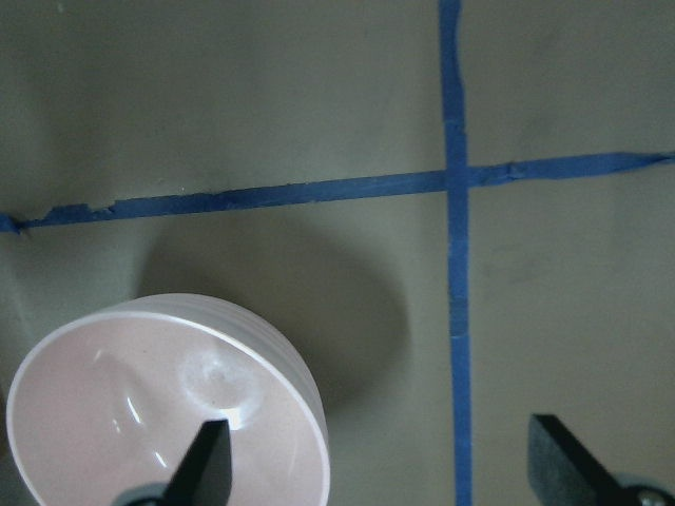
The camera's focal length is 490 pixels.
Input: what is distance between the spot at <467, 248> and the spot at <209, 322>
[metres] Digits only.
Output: 0.125
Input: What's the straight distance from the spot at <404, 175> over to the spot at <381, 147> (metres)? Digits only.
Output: 0.017
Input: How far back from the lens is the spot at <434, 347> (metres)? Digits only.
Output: 0.257
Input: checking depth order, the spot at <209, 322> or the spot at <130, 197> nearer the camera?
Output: spot at <209, 322>
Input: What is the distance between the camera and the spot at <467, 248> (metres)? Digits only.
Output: 0.237
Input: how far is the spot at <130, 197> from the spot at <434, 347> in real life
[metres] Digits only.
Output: 0.175
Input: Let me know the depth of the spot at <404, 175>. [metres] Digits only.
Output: 0.229
